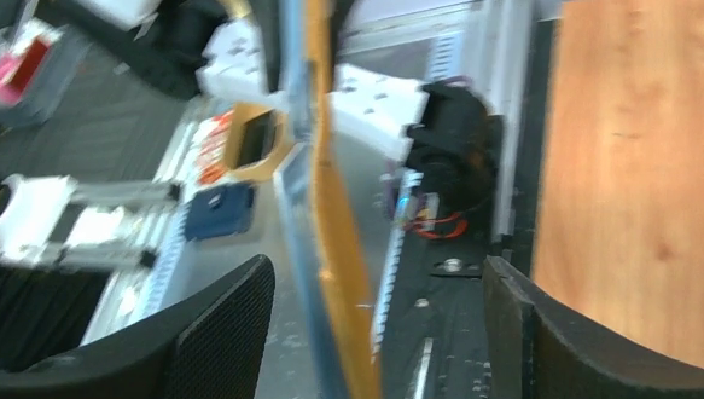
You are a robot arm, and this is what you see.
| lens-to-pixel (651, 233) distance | 45.6 cm |
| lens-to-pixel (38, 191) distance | 92.6 cm |
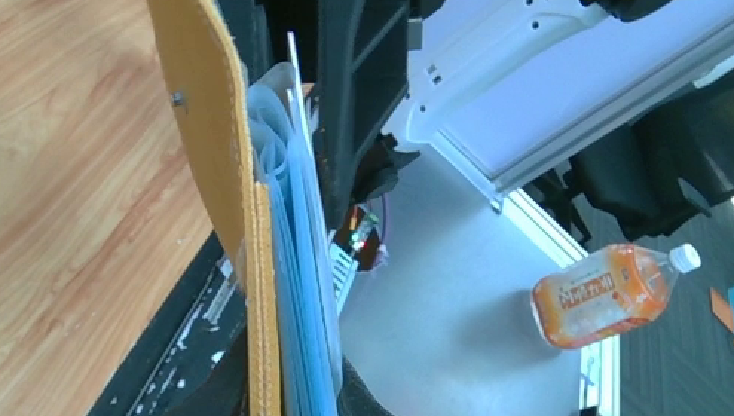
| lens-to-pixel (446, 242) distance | 84.0 cm |
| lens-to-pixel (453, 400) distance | 70.3 cm |
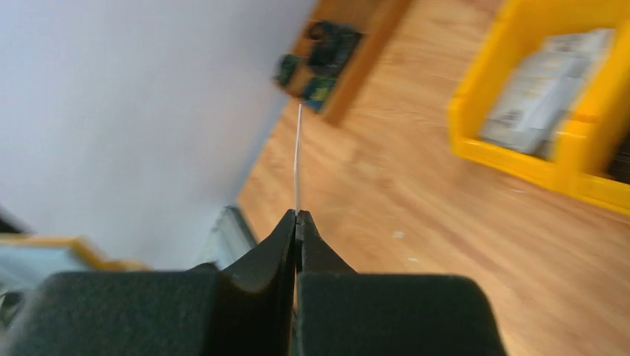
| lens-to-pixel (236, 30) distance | 71.0 cm |
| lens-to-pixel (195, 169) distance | 80.9 cm |
